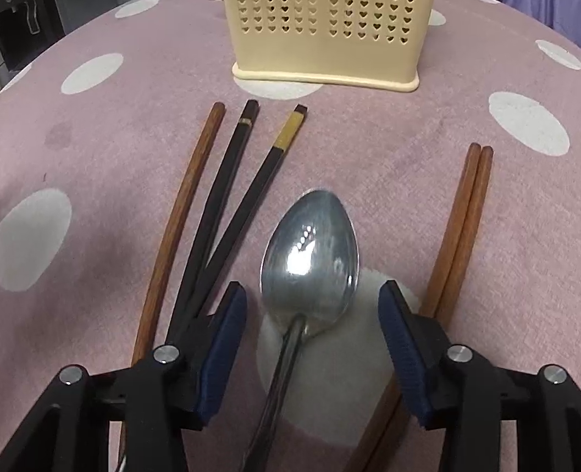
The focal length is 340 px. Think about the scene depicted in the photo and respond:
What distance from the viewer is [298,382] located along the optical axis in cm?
11.3

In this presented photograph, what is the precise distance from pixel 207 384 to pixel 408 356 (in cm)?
5.0

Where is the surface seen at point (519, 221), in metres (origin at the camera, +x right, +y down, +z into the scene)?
(0.115, -0.005, 0.142)

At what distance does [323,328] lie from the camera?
0.394 ft

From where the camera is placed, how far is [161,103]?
0.688 ft

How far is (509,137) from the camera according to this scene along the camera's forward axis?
0.176 meters

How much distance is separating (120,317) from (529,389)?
146 millimetres

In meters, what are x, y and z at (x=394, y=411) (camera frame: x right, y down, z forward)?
(0.035, 0.063, 0.103)

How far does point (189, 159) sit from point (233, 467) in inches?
5.91

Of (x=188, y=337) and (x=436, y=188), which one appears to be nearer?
(x=188, y=337)

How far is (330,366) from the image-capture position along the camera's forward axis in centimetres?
11.5

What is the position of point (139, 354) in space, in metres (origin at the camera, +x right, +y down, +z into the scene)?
(-0.059, 0.047, 0.118)

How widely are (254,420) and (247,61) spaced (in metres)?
0.212

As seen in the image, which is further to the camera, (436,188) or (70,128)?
(70,128)

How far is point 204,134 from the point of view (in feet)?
0.594

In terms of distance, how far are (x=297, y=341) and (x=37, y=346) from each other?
0.122 m

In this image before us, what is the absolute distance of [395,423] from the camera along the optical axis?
0.101 metres

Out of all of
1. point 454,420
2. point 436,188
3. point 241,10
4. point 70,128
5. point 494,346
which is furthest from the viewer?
point 70,128

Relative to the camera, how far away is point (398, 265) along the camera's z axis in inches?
5.34

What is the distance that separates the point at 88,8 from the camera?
25.53 inches

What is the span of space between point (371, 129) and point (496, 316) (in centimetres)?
12.1

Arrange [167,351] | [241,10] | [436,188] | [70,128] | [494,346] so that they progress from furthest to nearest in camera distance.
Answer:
[70,128] > [241,10] > [436,188] > [494,346] > [167,351]
